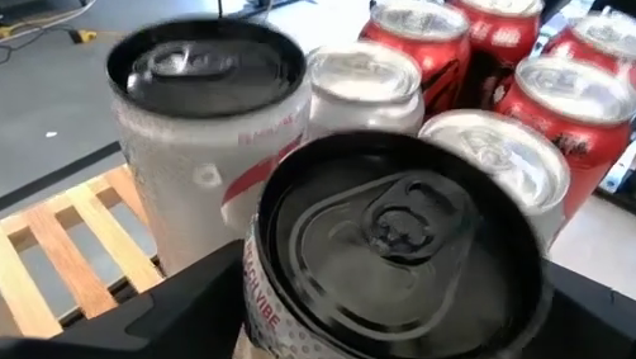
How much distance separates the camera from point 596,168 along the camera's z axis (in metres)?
0.181

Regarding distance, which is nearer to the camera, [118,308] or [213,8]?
[118,308]

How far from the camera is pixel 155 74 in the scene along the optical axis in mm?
105

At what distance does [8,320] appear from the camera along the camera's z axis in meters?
0.223

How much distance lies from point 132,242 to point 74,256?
0.108 ft

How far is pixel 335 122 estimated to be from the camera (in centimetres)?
17.1

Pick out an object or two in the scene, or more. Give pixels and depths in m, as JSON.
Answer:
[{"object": "black-topped can", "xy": [205, 66], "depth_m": 0.110}]

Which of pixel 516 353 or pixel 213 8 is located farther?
pixel 213 8

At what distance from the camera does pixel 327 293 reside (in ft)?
0.235

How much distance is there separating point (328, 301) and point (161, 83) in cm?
7.0

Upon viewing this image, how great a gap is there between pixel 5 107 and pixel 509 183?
7.900 ft

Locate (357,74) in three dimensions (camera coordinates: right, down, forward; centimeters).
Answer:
(1.7, -4.6, 18.0)

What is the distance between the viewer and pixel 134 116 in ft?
0.326

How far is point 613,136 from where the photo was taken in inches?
6.90

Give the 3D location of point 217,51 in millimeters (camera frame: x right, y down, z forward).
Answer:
(-28, -36, 114)

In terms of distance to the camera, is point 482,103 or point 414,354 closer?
point 414,354

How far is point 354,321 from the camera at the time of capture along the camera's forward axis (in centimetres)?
6.9

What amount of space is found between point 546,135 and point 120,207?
0.863 feet
